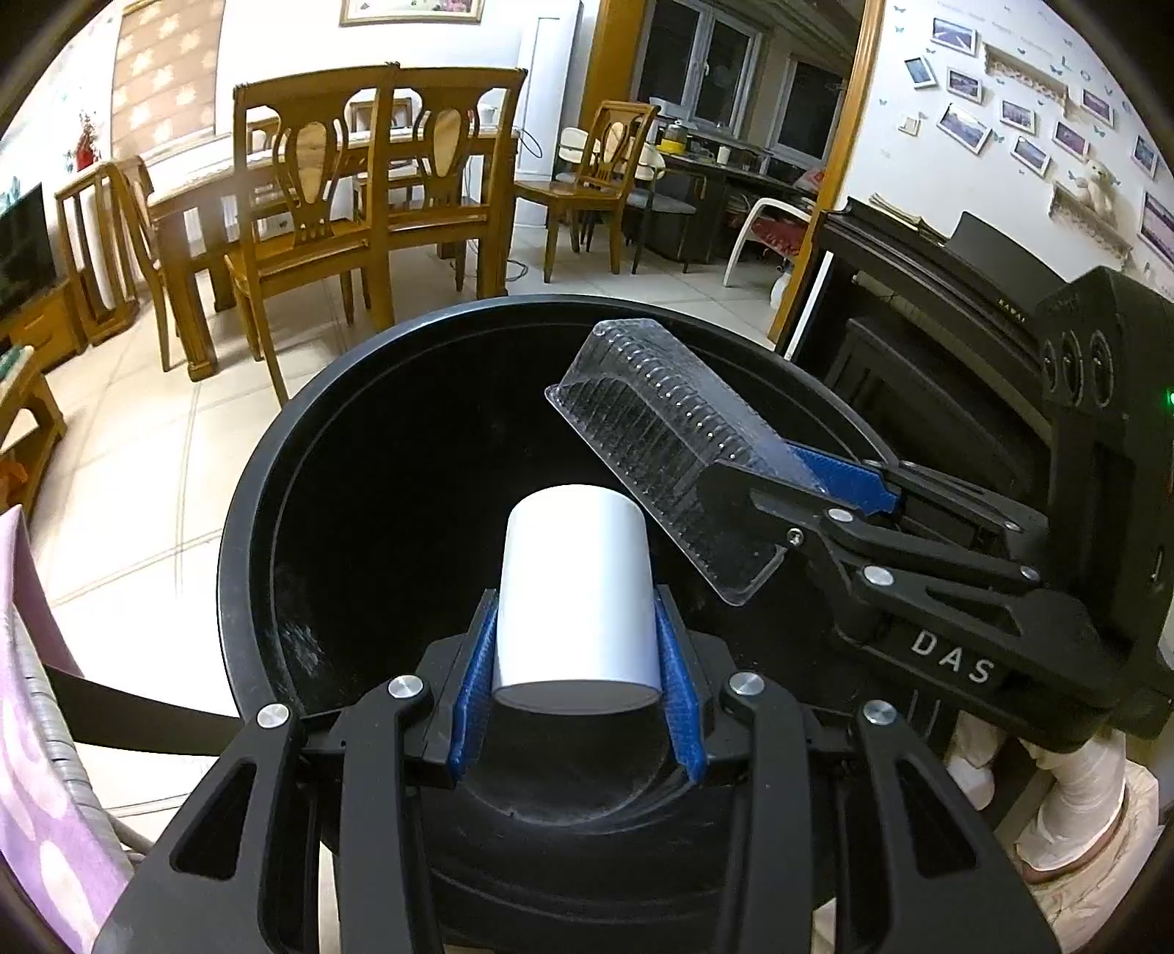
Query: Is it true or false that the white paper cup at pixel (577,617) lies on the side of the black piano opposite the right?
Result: true
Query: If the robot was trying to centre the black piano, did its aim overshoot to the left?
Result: yes
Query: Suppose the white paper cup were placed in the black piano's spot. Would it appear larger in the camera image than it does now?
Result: no
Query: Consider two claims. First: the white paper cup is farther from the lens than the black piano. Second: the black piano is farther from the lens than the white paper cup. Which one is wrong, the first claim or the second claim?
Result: the first claim
